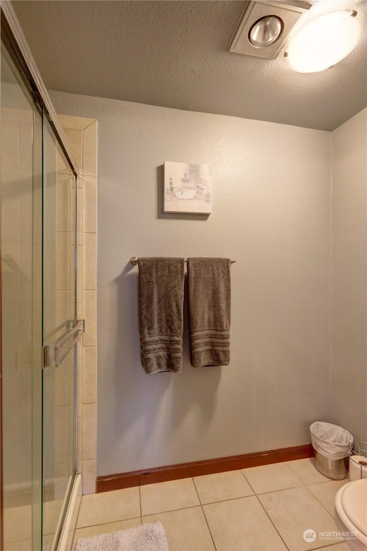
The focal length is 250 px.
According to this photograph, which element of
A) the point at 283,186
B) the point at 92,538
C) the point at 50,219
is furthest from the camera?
the point at 283,186

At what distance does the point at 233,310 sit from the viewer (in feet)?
5.05

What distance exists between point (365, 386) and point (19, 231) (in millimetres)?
1884

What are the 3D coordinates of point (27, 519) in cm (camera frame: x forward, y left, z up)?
(71, 45, -71)

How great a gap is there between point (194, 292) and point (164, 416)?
2.48 feet

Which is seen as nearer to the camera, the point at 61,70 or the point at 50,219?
the point at 50,219

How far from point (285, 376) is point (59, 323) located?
1412 millimetres

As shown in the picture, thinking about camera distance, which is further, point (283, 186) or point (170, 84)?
point (283, 186)

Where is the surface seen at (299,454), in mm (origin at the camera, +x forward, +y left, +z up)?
(1637, -772, -1185)

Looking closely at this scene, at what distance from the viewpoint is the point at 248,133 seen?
1.55m

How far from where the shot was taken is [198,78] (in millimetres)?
1215

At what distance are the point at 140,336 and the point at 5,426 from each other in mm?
777

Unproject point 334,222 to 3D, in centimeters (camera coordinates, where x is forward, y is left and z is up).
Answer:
(168, -102, 36)

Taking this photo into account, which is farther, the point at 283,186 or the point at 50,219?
the point at 283,186

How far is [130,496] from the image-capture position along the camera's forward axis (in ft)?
4.40

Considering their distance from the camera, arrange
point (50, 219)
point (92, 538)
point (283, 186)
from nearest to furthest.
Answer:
point (50, 219) → point (92, 538) → point (283, 186)

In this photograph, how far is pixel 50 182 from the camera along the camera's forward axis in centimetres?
93

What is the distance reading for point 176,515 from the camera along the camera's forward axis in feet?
4.05

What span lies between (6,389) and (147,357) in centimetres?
77

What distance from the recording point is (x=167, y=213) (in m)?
1.44

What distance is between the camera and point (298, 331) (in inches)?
64.7

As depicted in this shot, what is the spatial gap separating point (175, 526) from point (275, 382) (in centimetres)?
92

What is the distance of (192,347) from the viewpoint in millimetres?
1383
